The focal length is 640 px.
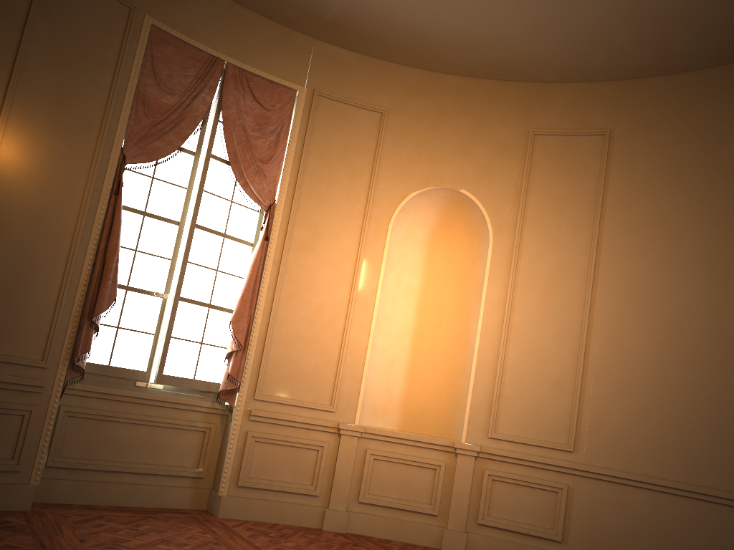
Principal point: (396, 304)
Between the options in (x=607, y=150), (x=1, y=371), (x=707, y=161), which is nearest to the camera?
(x=1, y=371)

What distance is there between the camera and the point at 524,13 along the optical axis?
4986 millimetres

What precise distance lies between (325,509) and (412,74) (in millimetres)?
4026

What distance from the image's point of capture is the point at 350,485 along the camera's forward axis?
5418 mm

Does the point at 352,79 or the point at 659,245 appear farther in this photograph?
the point at 352,79

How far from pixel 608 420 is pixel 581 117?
2705mm

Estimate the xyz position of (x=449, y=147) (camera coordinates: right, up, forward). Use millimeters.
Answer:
(498, 1458, 5920)

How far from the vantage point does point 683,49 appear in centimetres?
511

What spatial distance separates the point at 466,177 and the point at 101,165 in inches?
121

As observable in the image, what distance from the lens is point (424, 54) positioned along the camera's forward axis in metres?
5.77

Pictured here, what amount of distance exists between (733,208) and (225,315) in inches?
165

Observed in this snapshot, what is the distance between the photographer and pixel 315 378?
5.49 metres

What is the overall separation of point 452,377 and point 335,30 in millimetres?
3297

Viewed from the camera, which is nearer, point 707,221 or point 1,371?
point 1,371

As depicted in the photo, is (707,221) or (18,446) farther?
(707,221)

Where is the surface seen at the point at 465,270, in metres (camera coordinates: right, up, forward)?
(0.66, 0.33, 6.08)

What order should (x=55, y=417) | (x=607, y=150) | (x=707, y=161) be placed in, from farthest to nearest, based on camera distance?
(x=607, y=150)
(x=707, y=161)
(x=55, y=417)

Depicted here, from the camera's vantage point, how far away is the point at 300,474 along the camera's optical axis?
5362mm

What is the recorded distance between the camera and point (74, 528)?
13.4 feet

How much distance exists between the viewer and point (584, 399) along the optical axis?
5.22 meters

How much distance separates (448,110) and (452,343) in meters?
2.19

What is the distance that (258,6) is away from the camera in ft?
17.9

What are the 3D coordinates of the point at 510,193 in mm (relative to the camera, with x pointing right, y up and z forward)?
(1034, 1014, 5786)
